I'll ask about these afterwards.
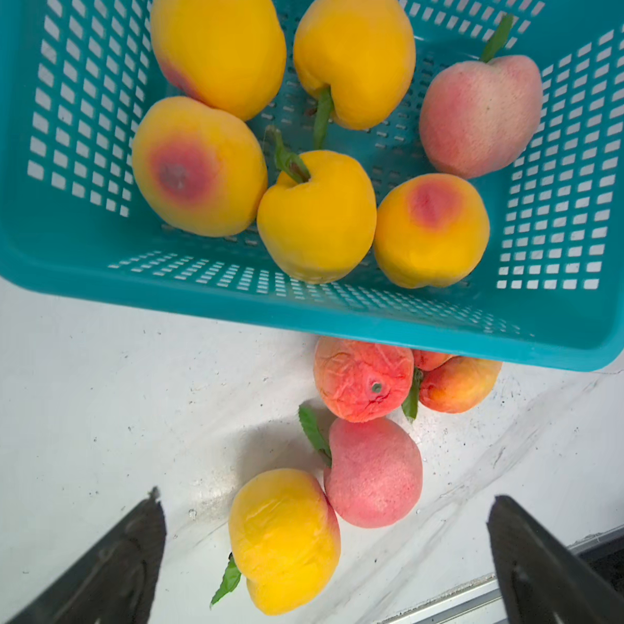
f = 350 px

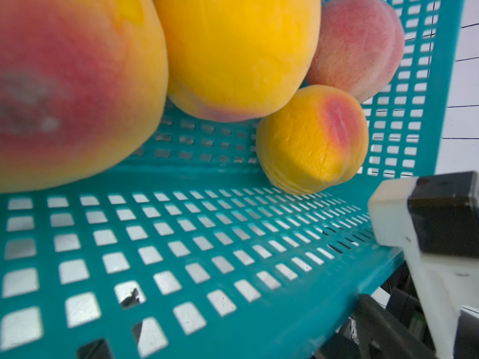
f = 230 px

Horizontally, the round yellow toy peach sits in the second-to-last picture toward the left.
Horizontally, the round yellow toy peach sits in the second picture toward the right.
